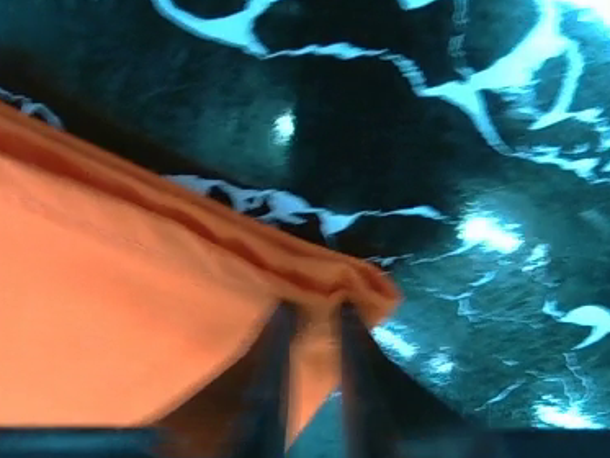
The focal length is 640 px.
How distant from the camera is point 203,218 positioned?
0.135m

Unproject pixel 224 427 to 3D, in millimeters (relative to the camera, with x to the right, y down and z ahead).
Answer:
(-10, 25, 80)

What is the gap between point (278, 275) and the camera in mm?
138

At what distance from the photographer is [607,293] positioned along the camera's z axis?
0.451 ft

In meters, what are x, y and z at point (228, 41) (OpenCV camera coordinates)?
(-0.014, -0.034, 0.118)

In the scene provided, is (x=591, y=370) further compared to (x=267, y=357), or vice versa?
(x=591, y=370)

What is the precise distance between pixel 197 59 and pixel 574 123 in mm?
71

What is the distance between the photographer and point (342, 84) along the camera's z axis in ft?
0.392

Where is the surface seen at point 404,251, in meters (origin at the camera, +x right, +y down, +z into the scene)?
(0.022, 0.005, 0.139)

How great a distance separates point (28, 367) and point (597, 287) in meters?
0.143

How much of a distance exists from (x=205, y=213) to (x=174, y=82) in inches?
1.08

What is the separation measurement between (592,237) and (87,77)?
10.7cm

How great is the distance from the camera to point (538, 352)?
150 millimetres

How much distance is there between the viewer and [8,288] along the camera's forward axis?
153 mm

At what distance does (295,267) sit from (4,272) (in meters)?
0.069

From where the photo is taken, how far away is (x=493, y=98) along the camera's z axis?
0.383ft

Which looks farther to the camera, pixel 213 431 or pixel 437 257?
pixel 437 257

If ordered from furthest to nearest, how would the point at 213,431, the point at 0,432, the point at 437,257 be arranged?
1. the point at 437,257
2. the point at 213,431
3. the point at 0,432

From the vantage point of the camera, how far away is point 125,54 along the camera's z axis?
123 millimetres

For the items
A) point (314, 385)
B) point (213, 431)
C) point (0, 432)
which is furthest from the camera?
point (314, 385)

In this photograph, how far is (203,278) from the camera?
0.140m

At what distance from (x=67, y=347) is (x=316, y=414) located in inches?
2.65

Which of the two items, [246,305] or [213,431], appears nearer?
[213,431]
